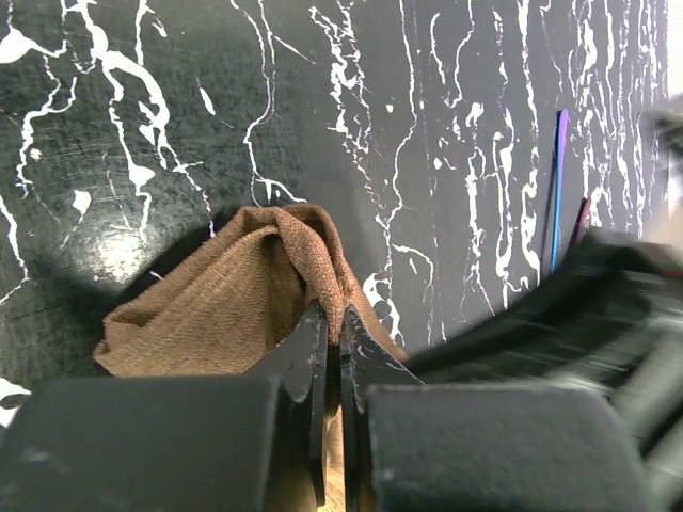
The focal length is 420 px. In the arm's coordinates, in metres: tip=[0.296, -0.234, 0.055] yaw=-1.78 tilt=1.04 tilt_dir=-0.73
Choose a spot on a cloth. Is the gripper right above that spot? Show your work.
Cloth: at (238, 296)
Where the gripper would land: (271, 301)
Offset right in the image: about -0.024 m
Offset up in the image: about 0.005 m
Image right, in the arm's axes = (cos(yaw), sin(yaw)) = (cos(-1.78), sin(-1.78)) = (-0.208, -0.978)
Image up, in the arm's axes = (-sin(yaw), cos(yaw)) = (0.978, -0.208)
Move = offset right * image right + offset up * image up = -0.024 * (-0.208, -0.978) + 0.005 * (0.978, -0.208) = (0.010, 0.022) m
Target = tip + move = (0.296, -0.234) + (0.010, 0.022) = (0.306, -0.212) m
Length of the move = sqrt(0.010^2 + 0.022^2) = 0.024 m
Lined up (within 0.02 m)? 0.024 >= 0.02, so no
